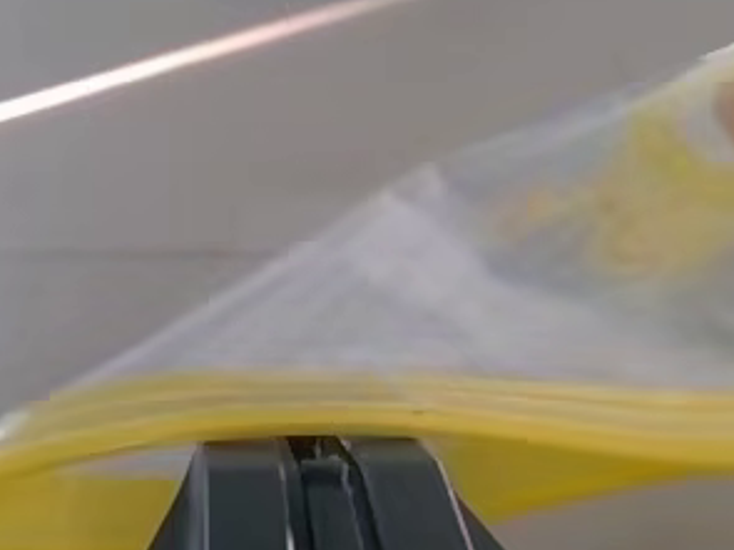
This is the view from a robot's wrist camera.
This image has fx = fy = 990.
- Compare the surface at (128, 270) with the surface at (187, 421): which one is closer to the camera?
[A] the surface at (187, 421) [B] the surface at (128, 270)
- A
- How big is the depth gap between the surface at (190, 73) and the surface at (349, 526)?
[A] 66.0 centimetres [B] 35.9 centimetres
- B
- distance from the surface at (349, 526) to the surface at (190, 73)?
[A] 180.3 centimetres [B] 38.2 centimetres [C] 17.6 centimetres [D] 83.0 centimetres
- B
- Estimate how far from the lens the surface at (329, 484) is.
[A] 4.4 centimetres [B] 7.7 centimetres
- B
- Camera distance of the surface at (257, 538)?
[A] 6.8 centimetres [B] 14.8 centimetres [C] 3.1 centimetres
- A
- distance from camera to the surface at (416, 489)?
[A] 3.7 centimetres [B] 7.5 centimetres
- B
- Can you measure the surface at (329, 484) to the surface at (257, 538)? Measure in centimetres.
- 1.0 centimetres
- What is the distance between the surface at (187, 421) and the surface at (416, 489), measured point to point?
[A] 2.9 centimetres [B] 6.0 centimetres
- A
